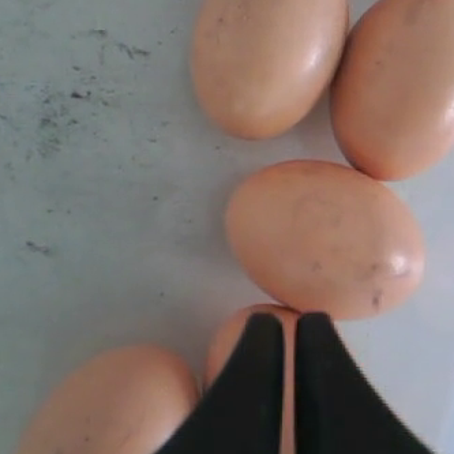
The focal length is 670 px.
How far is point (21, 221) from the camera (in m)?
0.20
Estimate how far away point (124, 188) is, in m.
0.20
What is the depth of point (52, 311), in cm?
19.8
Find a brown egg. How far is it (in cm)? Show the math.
Position in the image: (325, 240)
Edge pixels: (229, 239), (423, 239)
Span in the image = 423 - 229 = 194 px
Actual span: about 5.4 cm
Distance = focal length * actual span / span in the image = 670 * 5.4 / 194 = 18.6 cm
